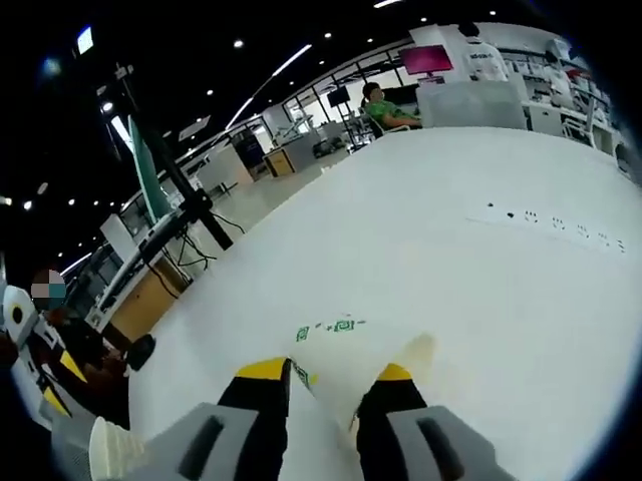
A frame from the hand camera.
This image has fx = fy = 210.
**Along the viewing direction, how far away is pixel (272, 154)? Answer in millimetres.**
4291 mm

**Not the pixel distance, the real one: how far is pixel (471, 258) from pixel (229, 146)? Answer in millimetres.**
6169 mm

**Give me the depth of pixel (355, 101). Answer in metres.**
3.945 m

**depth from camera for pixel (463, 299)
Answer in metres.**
0.150 m

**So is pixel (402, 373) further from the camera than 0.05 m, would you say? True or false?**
true

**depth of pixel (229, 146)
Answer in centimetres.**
484.8 cm

